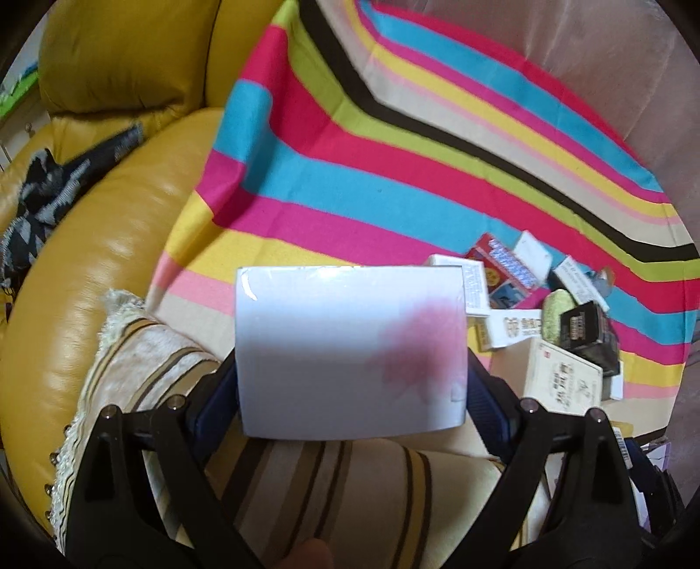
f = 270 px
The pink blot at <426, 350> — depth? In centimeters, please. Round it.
~9 centimeters

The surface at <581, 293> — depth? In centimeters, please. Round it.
~19 centimeters

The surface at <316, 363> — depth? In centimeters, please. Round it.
~9 centimeters

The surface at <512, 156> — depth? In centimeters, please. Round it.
~33 centimeters

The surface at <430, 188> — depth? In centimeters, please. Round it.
~26 centimeters

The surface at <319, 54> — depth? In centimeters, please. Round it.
~22 centimeters

